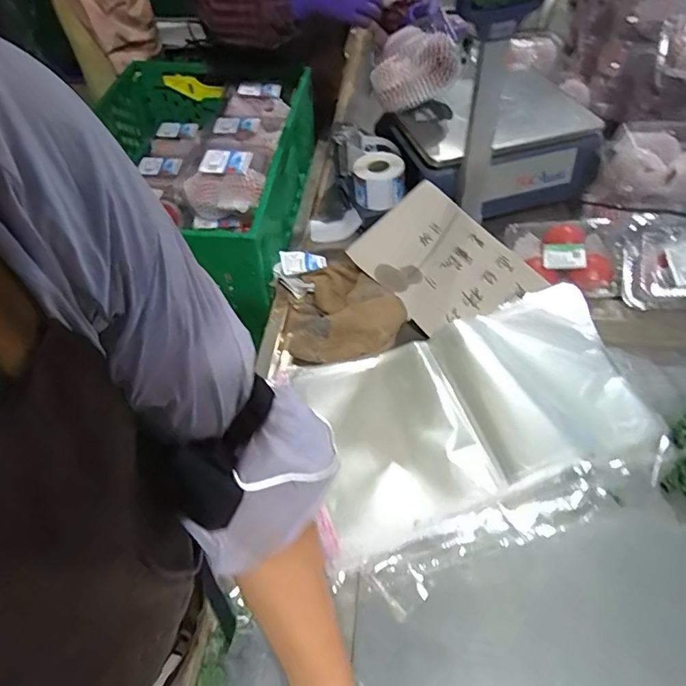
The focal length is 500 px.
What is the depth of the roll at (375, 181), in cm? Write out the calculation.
Edge pixels: (378, 151), (378, 212)
True span: about 11.5 cm
Apparent span = 212 - 151 = 61 px
Depth = focal length * true span / apparent span = 500 * 11.5 / 61 = 94.3 cm
